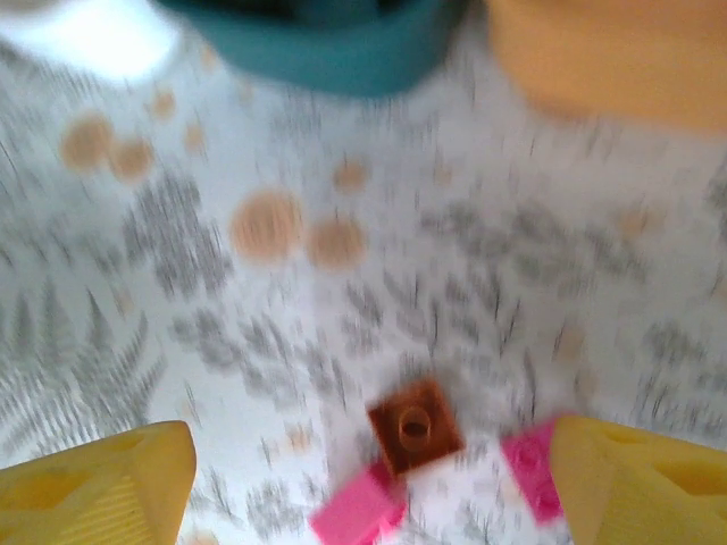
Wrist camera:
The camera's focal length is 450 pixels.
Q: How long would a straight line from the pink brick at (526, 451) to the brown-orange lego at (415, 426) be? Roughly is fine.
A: Around 43 mm
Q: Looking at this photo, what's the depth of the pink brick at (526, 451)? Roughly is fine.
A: Around 169 mm
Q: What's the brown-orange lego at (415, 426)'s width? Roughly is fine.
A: Around 32 mm
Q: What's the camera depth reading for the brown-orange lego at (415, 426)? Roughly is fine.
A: Around 179 mm
